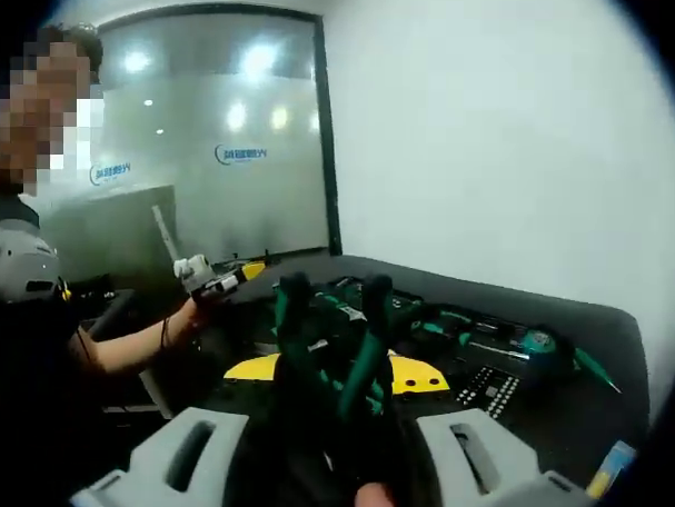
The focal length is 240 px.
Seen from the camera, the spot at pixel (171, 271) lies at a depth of 84.6 centimetres.
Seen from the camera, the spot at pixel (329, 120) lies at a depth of 109.4 centimetres.
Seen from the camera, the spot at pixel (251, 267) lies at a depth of 46.3 centimetres.
